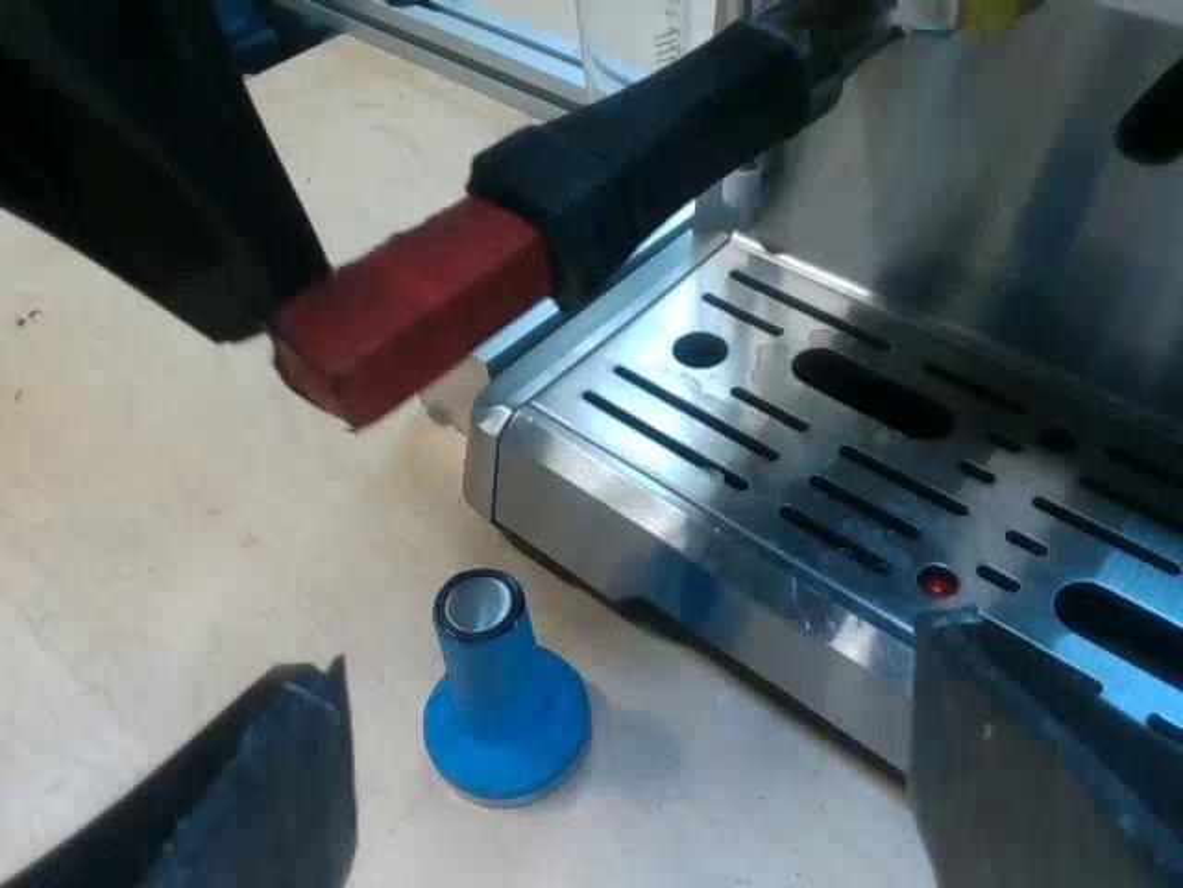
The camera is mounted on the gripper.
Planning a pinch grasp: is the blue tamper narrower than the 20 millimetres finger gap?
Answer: no
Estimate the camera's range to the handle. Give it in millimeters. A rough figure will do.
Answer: 216 millimetres
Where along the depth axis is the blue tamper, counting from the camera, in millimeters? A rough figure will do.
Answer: 316 millimetres
